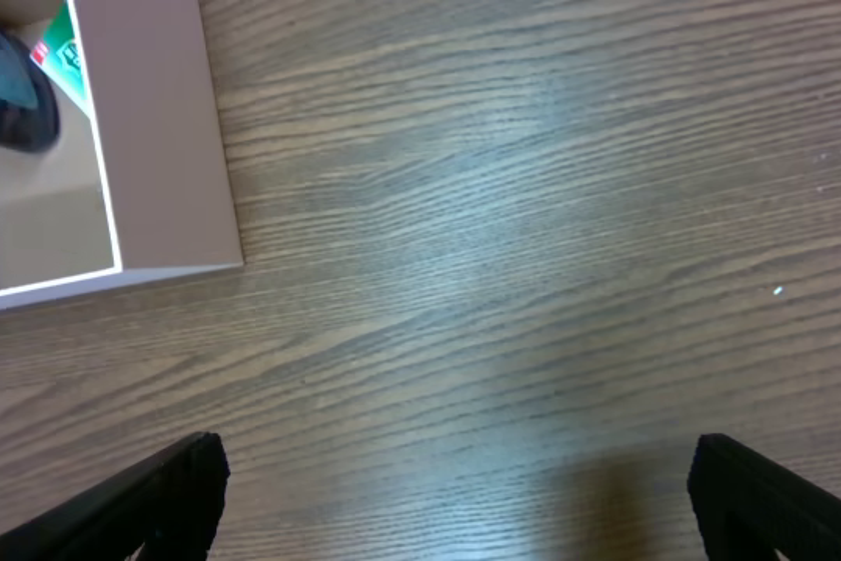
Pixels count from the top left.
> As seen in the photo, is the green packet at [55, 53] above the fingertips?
Yes
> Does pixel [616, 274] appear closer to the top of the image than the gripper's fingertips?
Yes
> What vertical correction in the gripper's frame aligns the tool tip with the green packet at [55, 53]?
Up by 2.7 inches
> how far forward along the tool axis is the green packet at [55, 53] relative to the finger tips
9.9 inches
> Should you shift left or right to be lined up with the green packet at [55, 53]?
Left
